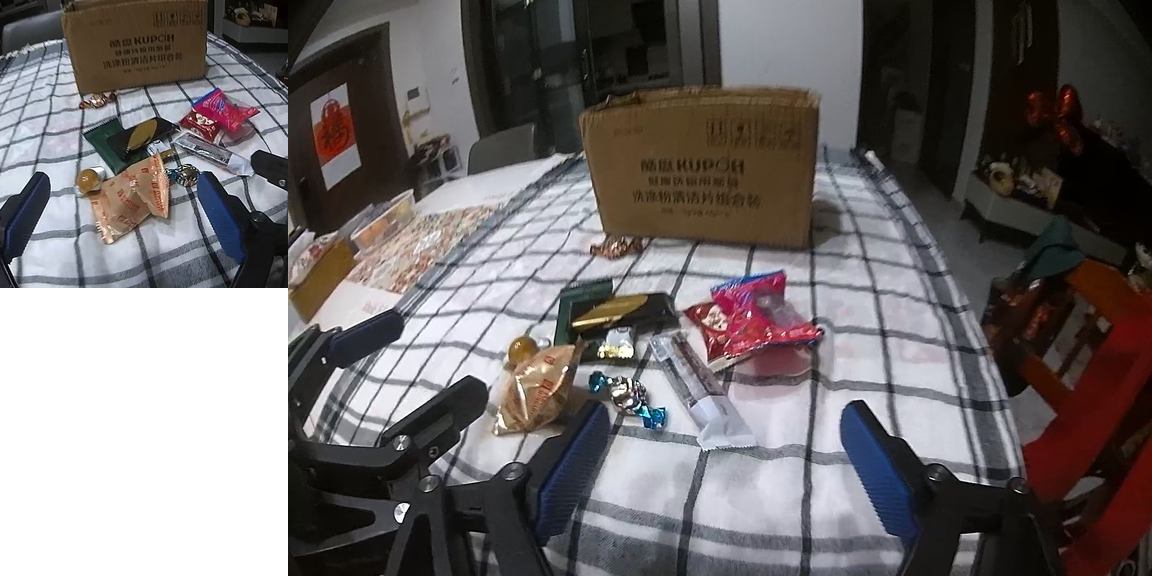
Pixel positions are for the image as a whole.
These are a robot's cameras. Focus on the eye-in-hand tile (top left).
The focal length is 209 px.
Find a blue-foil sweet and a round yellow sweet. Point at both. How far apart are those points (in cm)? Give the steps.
Blue-foil sweet: pixel (185, 174), depth ~ 19.8 cm
Round yellow sweet: pixel (88, 180), depth ~ 21.1 cm
Difference across the image ~ 10.0 cm
Depth difference = 21.1 - 19.8 = 1.3 cm
Straight-line distance = sqrt(difference across the image**2 + depth difference**2) = sqrt(10.0**2 + 1.3**2) = 10.1 cm
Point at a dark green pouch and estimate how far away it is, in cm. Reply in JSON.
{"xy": [112, 145], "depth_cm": 24.2}
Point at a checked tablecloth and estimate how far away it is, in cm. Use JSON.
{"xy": [24, 108], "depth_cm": 36.3}
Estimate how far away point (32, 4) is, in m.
2.734
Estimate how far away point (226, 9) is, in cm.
210.9
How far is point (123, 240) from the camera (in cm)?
16.7
